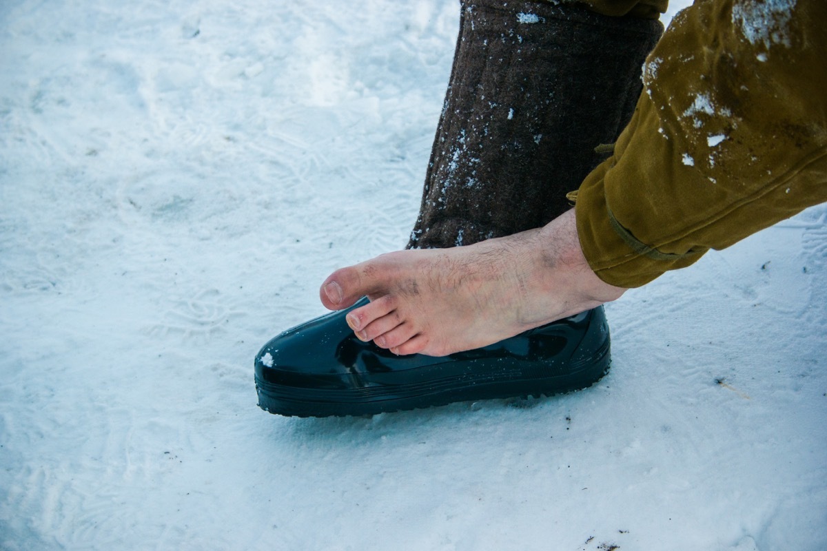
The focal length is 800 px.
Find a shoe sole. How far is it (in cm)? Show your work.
Location: (429, 390)
Endpoints: (260, 406), (608, 371)
Apparent size = √((608 - 260)² + (406 - 371)²) = 350 px
Real size ≈ 29.7 cm
Depth = focal length · real size / apparent size = 800 · 29.7 / 350 = 67.9 cm
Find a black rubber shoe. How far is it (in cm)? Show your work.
Location: (422, 378)
Endpoints: (256, 378), (608, 356)
Apparent size = √((608 - 256)² + (378 - 356)²) = 353 px
Real size ≈ 29.8 cm
Depth = focal length · real size / apparent size = 800 · 29.8 / 353 = 67.5 cm
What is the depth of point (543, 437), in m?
0.67
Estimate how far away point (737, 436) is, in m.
0.65
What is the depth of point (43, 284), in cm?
86.5
